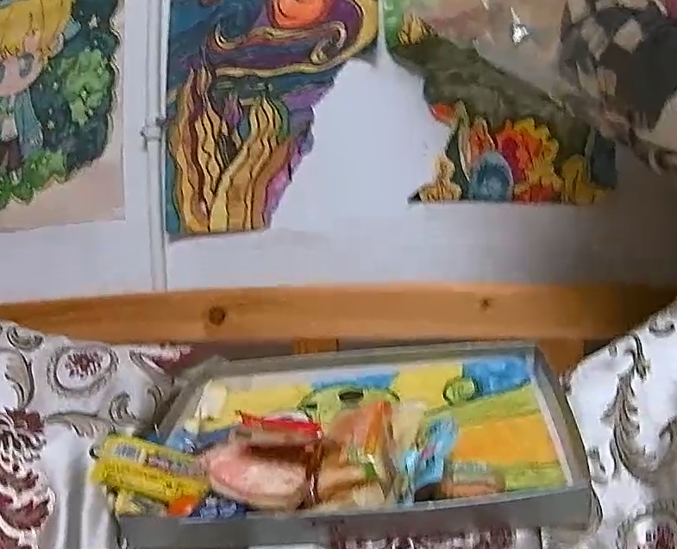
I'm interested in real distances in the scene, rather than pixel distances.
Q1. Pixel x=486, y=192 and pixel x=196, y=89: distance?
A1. roughly 0.357 m

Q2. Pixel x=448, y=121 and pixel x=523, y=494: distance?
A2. roughly 0.443 m

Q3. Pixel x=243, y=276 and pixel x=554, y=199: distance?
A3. roughly 0.365 m

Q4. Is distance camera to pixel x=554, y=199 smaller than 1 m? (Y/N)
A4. Y

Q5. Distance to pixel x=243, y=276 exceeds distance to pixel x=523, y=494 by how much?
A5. roughly 0.354 m

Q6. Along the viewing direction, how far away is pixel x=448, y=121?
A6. roughly 0.700 m

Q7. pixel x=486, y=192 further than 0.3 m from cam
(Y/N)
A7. Y

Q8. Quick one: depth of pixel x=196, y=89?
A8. roughly 0.732 m

